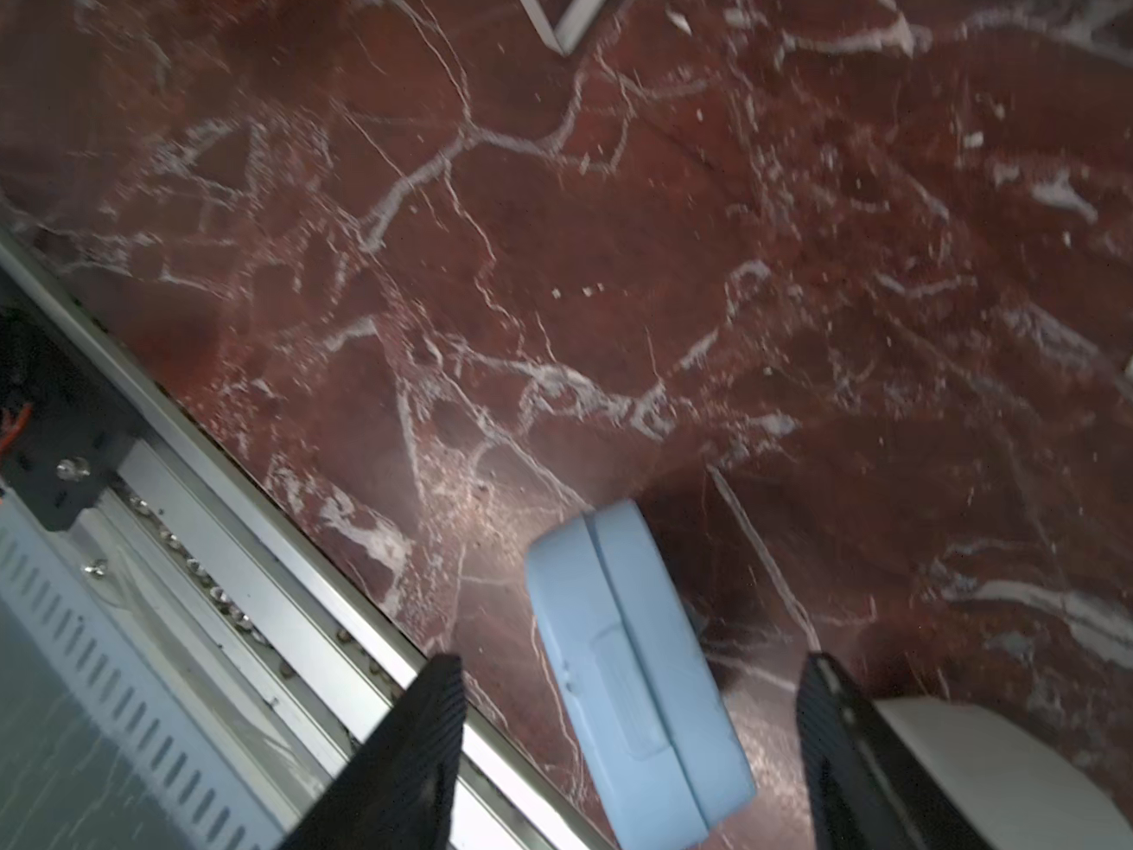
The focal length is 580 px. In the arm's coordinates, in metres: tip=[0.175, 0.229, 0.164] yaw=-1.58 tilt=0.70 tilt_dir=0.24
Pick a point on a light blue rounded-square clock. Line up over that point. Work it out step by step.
Light blue rounded-square clock: pixel (638, 686)
Going straight down, the gripper lands at: (680, 603)
Offset right in the picture ≈ -0.011 m
Offset up in the picture ≈ -0.019 m
Picture right, in the arm's axes = (cos(yaw), sin(yaw)) = (cos(-1.58), sin(-1.58)) = (-0.009, -1.000)
Picture up, in the arm's axes = (-sin(yaw), cos(yaw)) = (1.000, -0.009)
Move = offset right · picture right + offset up · picture up = -0.011 · (-0.009, -1.000) + (-0.019) · (1.000, -0.009) = (-0.019, 0.011) m
New position = tip + move = (0.175, 0.229) + (-0.019, 0.011) = (0.156, 0.240) m
Distance to move = √((-0.019)² + 0.011²) = 0.022 m
Already lined up (within 0.02 m)? 0.022 ≥ 0.02, so no
